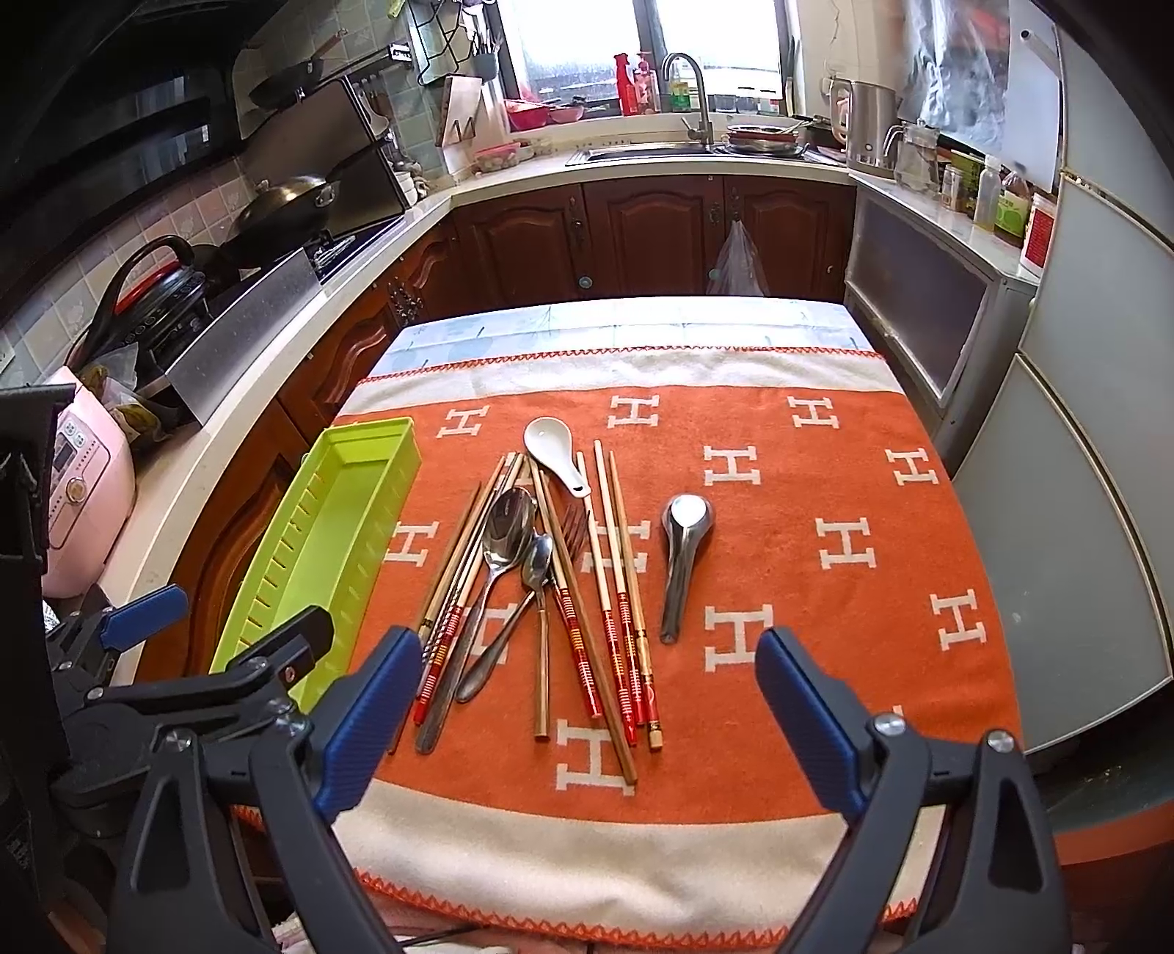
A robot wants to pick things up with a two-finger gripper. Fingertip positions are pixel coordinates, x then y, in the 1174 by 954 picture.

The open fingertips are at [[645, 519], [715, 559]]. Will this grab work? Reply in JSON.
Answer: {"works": true}

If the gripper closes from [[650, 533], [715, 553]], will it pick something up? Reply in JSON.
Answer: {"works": true}

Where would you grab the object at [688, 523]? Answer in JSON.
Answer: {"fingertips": [[653, 557], [717, 558]]}

